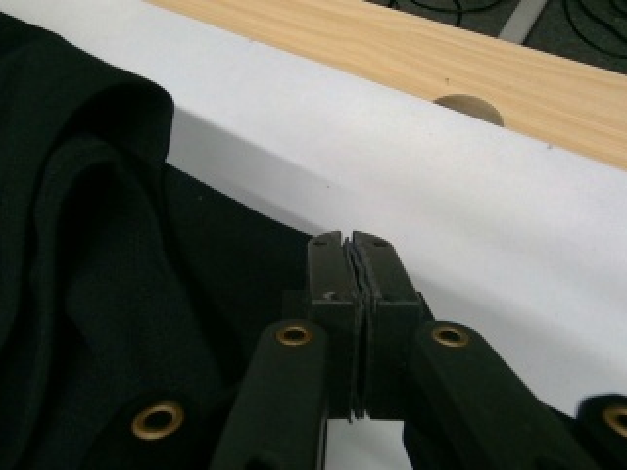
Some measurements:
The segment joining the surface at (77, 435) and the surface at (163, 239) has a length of 7.5 centimetres.
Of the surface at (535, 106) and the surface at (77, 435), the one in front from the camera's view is the surface at (77, 435).
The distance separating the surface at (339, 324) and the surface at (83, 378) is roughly 12.8 centimetres.
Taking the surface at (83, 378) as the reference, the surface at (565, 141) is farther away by 9.5 centimetres.
